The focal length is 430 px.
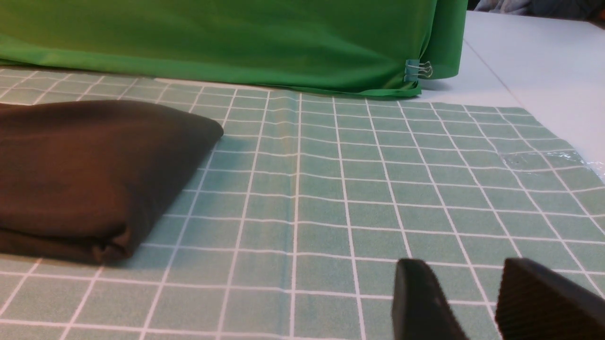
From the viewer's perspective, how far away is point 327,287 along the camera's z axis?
327 millimetres

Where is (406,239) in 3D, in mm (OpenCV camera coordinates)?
(85, 55, 381)

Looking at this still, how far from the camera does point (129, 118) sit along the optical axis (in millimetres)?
440

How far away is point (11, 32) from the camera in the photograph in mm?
639

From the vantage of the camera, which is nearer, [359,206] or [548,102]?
[359,206]

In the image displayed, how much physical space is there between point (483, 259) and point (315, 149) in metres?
0.220

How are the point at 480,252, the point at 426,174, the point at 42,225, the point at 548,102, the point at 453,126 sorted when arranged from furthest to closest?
1. the point at 548,102
2. the point at 453,126
3. the point at 426,174
4. the point at 480,252
5. the point at 42,225

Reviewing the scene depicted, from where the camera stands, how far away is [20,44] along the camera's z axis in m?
0.642

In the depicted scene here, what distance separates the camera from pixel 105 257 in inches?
12.72

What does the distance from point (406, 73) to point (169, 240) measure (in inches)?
17.11

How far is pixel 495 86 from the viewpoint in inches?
28.10

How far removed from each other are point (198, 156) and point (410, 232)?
225 mm

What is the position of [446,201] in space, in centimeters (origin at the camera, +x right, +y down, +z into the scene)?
(13.7, 2.4, 43.3)

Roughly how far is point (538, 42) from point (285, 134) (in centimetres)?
74.9

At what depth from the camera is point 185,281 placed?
320 mm

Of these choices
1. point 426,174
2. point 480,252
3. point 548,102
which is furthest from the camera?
point 548,102

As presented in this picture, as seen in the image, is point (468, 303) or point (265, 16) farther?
point (265, 16)

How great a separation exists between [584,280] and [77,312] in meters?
0.386

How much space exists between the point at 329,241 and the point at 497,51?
2.324 feet

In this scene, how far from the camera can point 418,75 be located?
25.31 inches

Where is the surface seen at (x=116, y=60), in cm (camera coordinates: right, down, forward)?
(-29.2, -17.6, 64.6)

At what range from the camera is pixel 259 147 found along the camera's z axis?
1.620 feet

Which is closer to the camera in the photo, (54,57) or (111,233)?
(111,233)
